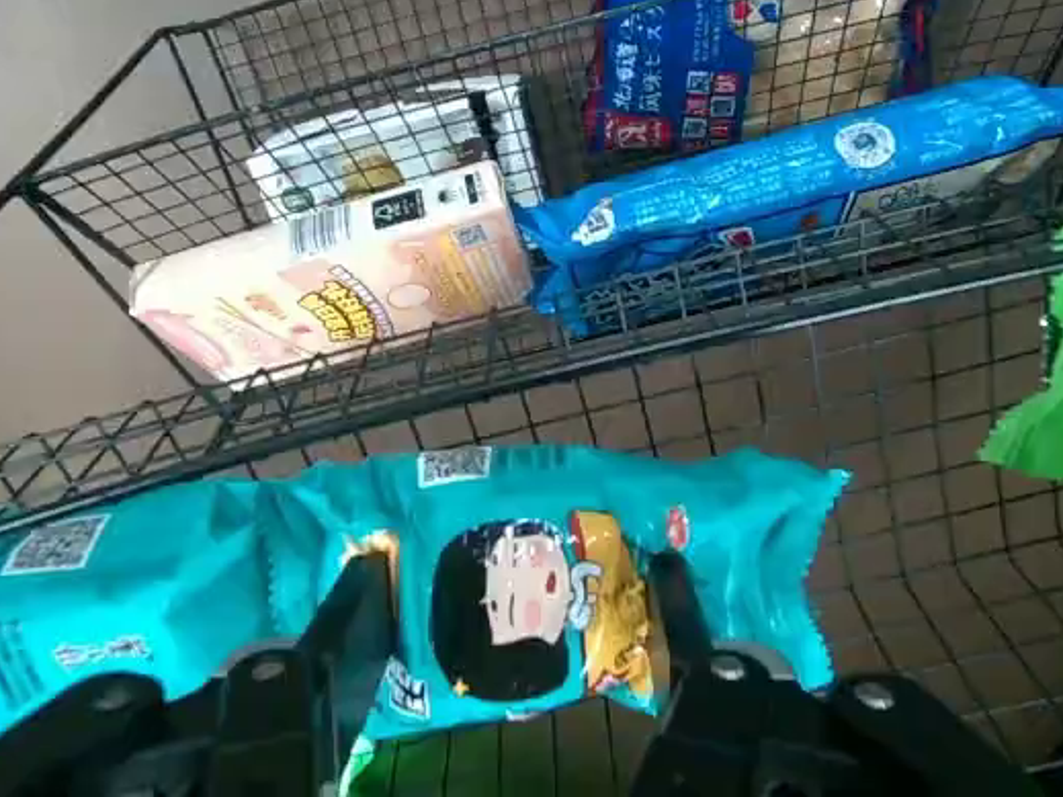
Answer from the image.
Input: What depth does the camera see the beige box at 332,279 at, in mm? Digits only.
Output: 321
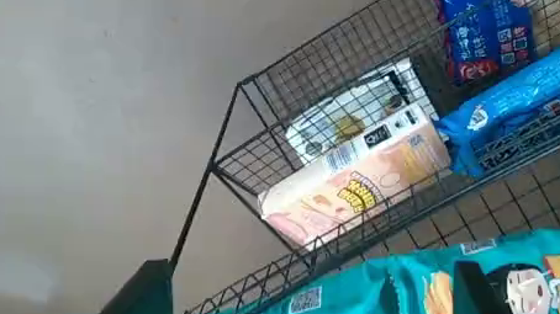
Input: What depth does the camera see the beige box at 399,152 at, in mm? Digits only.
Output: 376
